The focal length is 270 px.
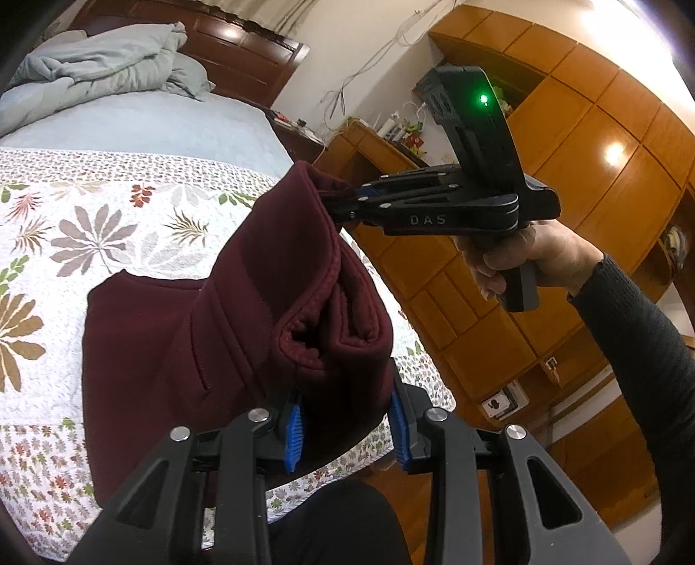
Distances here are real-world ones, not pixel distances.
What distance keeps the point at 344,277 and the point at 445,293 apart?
57.22 inches

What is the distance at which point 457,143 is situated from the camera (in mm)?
162

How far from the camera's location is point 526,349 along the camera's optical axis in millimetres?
1125

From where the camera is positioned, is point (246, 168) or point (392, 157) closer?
point (246, 168)

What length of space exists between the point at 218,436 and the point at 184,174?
0.646 meters

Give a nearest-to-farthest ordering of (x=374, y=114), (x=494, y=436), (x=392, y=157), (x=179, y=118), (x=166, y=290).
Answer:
(x=494, y=436) → (x=166, y=290) → (x=179, y=118) → (x=392, y=157) → (x=374, y=114)

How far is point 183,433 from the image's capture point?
6.2 cm

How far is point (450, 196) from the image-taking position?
14.7cm

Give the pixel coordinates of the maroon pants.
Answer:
(174,343)

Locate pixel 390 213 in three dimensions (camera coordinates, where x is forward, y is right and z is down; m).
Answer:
(0.151, 0.026, -0.049)

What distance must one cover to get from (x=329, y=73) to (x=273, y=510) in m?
2.367

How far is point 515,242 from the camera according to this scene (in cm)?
17.5

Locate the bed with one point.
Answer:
(143, 126)

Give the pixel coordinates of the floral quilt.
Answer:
(65, 244)

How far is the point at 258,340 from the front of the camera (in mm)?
131

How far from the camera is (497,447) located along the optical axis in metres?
0.063

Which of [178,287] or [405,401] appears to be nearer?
[405,401]

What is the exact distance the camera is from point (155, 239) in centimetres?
34.3

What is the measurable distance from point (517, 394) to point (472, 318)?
0.578 m

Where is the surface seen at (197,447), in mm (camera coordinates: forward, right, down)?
(63, -46, 47)
